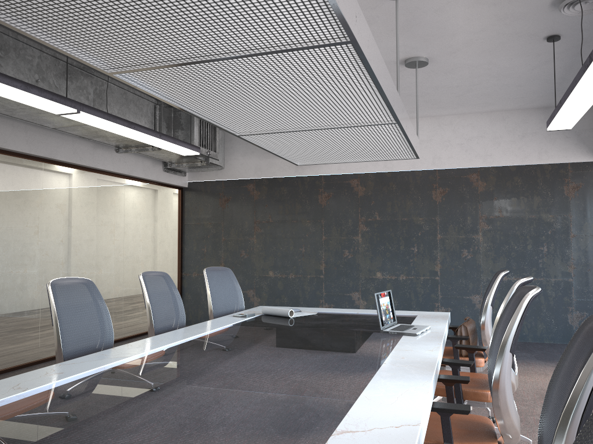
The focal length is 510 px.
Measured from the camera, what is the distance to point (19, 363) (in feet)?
19.0

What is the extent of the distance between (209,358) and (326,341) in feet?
2.70

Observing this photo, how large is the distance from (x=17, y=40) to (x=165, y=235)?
4519 millimetres

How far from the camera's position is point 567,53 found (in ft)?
17.4

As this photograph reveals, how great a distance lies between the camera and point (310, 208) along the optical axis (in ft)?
27.6

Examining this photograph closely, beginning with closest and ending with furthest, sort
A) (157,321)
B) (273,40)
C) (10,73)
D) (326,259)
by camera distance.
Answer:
(273,40) < (157,321) < (10,73) < (326,259)

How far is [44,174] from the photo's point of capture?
20.3 ft

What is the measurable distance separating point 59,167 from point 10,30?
2075mm

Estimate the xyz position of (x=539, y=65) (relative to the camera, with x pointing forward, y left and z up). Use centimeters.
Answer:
(564, -267, 173)

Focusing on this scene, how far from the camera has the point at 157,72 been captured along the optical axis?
2.80 meters

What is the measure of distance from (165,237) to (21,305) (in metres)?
3.06

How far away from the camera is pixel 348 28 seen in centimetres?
219

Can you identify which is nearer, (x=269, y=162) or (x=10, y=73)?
(x=10, y=73)

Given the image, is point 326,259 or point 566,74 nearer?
point 566,74

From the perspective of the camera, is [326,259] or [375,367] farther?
[326,259]

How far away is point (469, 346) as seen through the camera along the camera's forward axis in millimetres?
3693

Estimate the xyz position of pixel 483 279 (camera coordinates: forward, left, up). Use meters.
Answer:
(7.52, -2.74, -0.84)

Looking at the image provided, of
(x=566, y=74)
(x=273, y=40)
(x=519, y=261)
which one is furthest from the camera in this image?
(x=519, y=261)

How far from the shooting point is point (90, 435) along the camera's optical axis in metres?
1.67

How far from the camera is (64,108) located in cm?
401

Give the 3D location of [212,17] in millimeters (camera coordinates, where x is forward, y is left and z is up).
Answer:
(2132, 350, 852)

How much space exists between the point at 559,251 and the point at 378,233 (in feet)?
8.39

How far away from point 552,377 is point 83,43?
2376 mm
